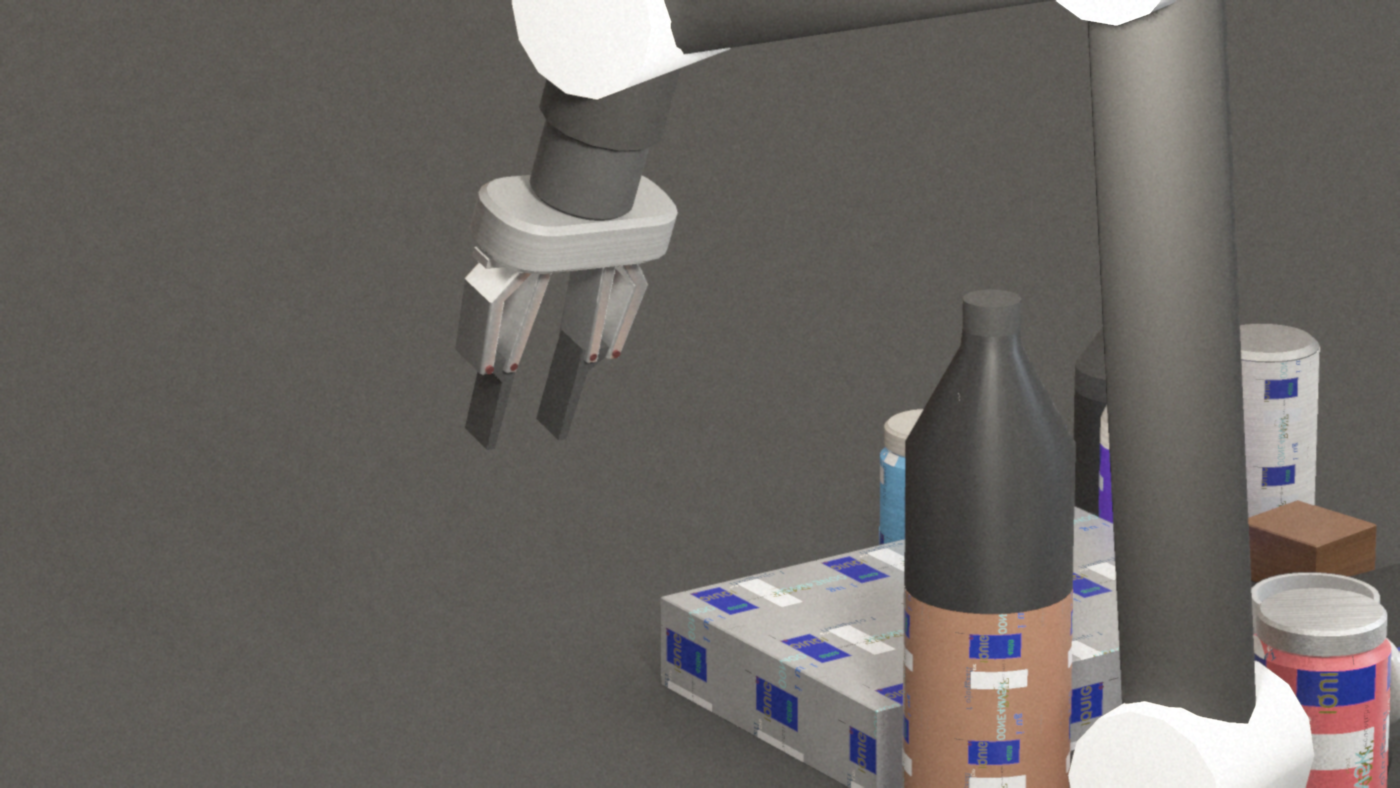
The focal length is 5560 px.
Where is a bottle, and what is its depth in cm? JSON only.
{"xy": [988, 568], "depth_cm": 284.3}
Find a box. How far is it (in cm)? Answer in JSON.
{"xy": [1309, 542], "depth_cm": 330.1}
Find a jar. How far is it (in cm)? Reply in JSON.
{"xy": [1333, 678], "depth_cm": 285.3}
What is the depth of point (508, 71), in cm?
446.3
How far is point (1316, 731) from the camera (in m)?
2.862
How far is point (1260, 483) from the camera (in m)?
3.389
